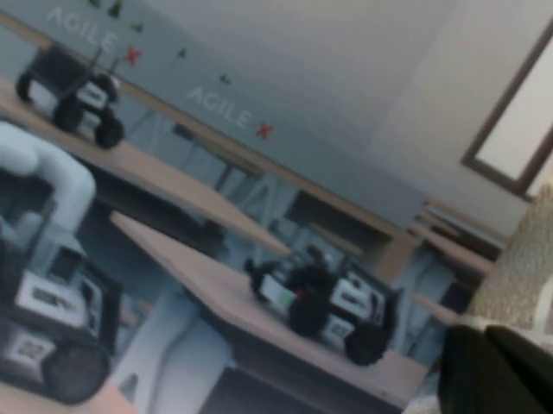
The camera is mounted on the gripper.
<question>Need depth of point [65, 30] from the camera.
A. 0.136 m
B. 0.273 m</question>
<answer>A</answer>
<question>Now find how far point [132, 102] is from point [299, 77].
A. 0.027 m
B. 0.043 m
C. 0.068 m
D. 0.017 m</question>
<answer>B</answer>
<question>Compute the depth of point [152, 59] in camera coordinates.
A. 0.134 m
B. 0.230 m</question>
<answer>A</answer>
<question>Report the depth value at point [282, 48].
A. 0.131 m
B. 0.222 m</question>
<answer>A</answer>
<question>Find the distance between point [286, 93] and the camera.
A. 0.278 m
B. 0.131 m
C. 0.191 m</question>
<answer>B</answer>
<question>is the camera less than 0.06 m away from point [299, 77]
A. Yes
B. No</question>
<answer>B</answer>
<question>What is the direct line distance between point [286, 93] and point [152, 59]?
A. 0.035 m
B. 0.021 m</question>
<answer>A</answer>
